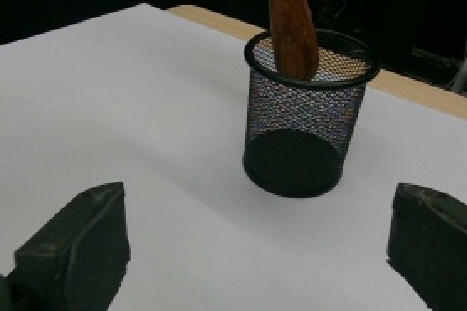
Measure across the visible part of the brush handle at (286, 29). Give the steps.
Actual span ≈ 2.6 cm
Edges: (271, 32), (312, 26)
Span in the image = √((312 − 271)² + (32 − 26)²) = 41 px
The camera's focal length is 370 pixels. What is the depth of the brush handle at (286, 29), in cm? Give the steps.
Distance = focal length × actual span ÷ span in the image = 370 × 2.6 ÷ 41 = 23.5 cm
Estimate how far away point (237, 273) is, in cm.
23.1
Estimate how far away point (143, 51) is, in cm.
46.1
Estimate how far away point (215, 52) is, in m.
0.46
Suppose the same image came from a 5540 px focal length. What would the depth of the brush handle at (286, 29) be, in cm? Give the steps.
Distance = focal length × actual span ÷ span in the image = 5540 × 2.6 ÷ 41 = 351.3 cm
